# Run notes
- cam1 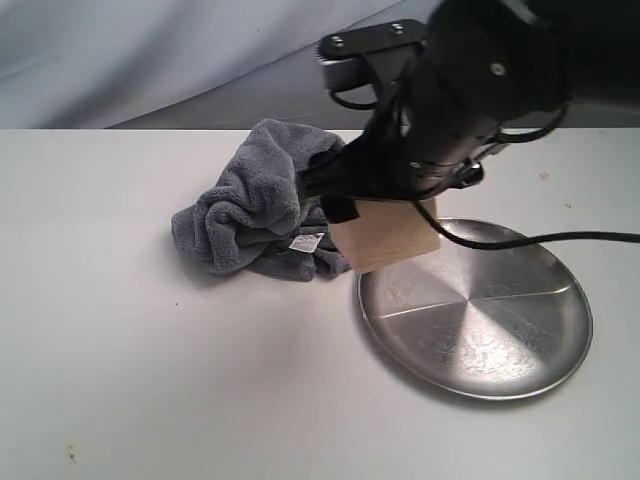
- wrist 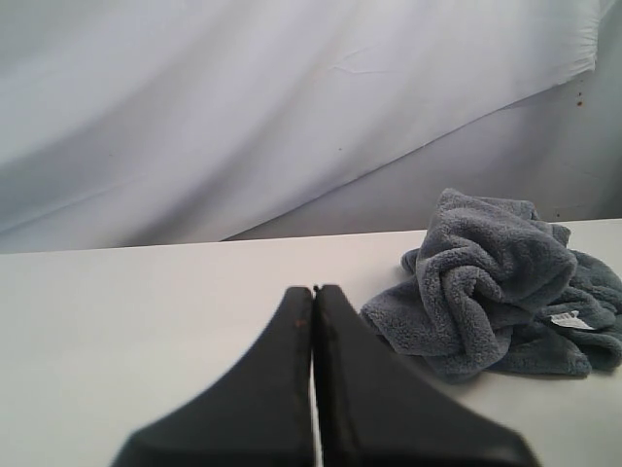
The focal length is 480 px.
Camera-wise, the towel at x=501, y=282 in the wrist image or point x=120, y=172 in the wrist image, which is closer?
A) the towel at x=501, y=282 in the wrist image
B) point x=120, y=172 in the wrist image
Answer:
A
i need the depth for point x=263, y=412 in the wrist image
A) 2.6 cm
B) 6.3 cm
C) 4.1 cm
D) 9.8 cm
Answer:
B
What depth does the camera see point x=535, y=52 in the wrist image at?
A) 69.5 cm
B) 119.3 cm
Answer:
A
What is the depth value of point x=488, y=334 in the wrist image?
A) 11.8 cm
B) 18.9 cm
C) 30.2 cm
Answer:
C
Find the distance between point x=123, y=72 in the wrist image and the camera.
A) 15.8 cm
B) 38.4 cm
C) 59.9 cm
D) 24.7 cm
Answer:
C
